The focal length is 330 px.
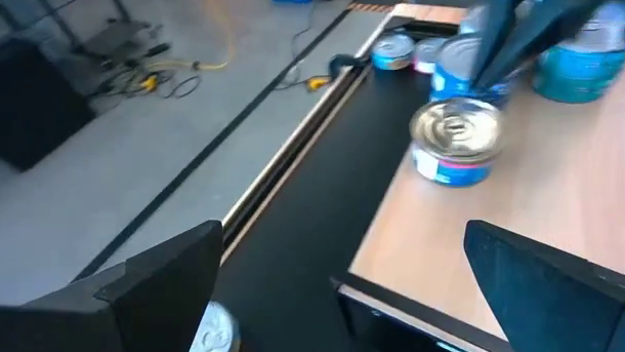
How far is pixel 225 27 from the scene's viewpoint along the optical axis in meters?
2.747

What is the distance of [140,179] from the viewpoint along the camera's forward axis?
1.816 metres

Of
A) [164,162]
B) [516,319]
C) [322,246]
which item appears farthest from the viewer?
[164,162]

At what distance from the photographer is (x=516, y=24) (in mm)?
242

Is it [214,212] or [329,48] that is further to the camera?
[329,48]

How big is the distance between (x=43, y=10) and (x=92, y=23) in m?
0.370

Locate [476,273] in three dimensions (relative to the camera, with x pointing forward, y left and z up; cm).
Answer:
(10.0, -5.0, -3.0)

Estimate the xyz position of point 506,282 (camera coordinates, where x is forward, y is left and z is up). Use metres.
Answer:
(0.086, -0.051, -0.028)

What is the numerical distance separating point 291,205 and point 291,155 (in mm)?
99

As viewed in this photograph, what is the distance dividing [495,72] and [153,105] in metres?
2.364

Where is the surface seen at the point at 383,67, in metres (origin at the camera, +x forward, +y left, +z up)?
(0.686, -0.148, 0.226)

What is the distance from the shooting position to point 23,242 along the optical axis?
5.496 ft

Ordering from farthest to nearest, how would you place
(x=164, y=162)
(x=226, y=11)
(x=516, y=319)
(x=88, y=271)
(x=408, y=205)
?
(x=226, y=11) → (x=164, y=162) → (x=88, y=271) → (x=408, y=205) → (x=516, y=319)

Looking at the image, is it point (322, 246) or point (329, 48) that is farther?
point (329, 48)

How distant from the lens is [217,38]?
2.648 m

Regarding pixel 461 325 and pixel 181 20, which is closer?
pixel 461 325

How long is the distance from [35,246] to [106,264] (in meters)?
0.469

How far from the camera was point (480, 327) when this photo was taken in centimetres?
23.9

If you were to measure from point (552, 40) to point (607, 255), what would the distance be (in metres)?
0.170

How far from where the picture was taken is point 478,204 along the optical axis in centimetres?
30.1

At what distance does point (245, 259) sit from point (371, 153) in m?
0.263

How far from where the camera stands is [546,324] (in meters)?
0.074

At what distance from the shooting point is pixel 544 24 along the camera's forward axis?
22.5cm
